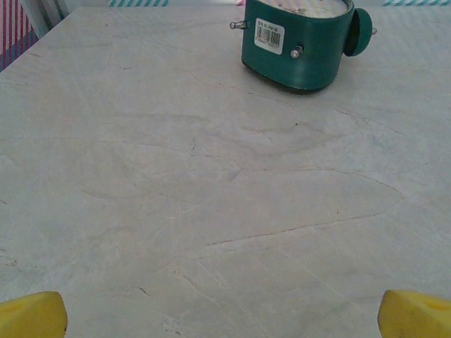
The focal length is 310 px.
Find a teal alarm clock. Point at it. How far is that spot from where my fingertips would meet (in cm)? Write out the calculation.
Where the fingertips would meet: pixel (221, 309), depth ≈ 9.3 cm
Teal alarm clock: pixel (299, 40), depth ≈ 22.2 cm
Ahead = object depth - fingertip depth = 22.2 - 9.3 = 12.9 cm
Right of the fingertips ≈ 5.7 cm
Down from the fingertips ≈ -14.4 cm
Total distance = √(ahead² + right² + down²) = √(12.9² + 5.7² + (-14.4)²) = 20.2 cm
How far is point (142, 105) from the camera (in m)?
0.258
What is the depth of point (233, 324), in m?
0.142
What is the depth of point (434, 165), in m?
0.196
